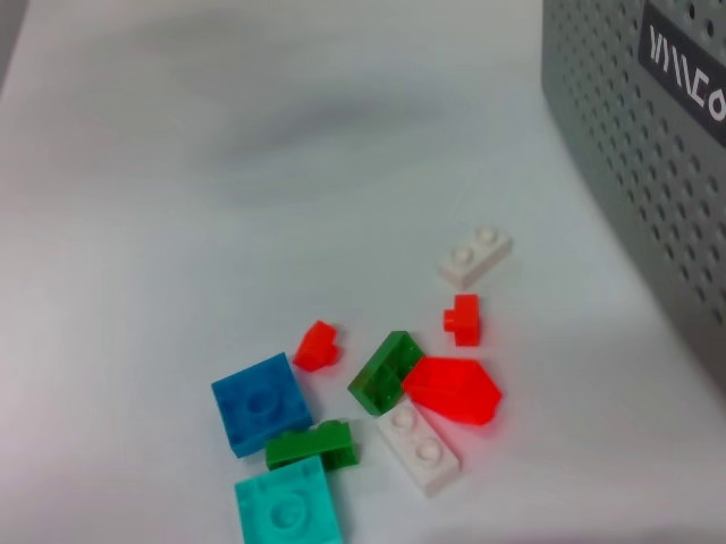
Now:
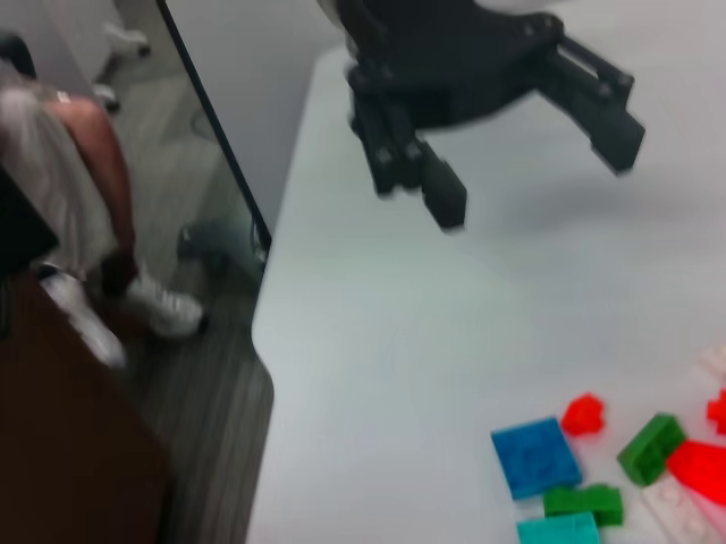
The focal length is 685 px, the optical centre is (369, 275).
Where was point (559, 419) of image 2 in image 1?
[290, 356]
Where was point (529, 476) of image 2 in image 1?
[254, 426]
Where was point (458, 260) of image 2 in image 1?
[190, 193]
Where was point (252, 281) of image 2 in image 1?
hidden
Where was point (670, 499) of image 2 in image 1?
[404, 424]
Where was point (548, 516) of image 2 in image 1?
[272, 468]
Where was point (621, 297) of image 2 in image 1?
[362, 215]
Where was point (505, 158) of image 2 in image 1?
[244, 77]
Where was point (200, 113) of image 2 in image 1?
out of view
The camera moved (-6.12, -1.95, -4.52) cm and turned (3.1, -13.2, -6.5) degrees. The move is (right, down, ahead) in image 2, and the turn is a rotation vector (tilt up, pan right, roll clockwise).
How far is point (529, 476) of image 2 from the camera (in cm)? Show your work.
Match in image 1: (254, 426)
Lens distortion: small
With the camera's turn undone = (254, 426) rotated by (-3.1, 13.2, 6.5) degrees = (394, 458)
Shift in x = 394 - 529 = -135 px
Pixels from centre = 394 - 369 = 25 px
Depth = (focal length × move right - pixels from centre × move ahead) / shift = (685 × (-6.12) - 25 × (-4.52)) / (-135) = (-4192.2 - (-113)) / (-135) = -4079.2 / (-135) = 30.2 cm
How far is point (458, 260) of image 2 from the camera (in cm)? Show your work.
Match in image 1: (190, 193)
Lens distortion: small
With the camera's turn undone = (190, 193) rotated by (-3.1, 13.2, 6.5) degrees = (360, 222)
Shift in x = 360 - 458 = -98 px
Pixels from centre = 360 - 369 = -9 px
Depth = (focal length × move right - pixels from centre × move ahead) / shift = (685 × (-6.12) - (-9) × (-4.52)) / (-98) = (-4192.2 - 40.68) / (-98) = -4232.88 / (-98) = 43.2 cm
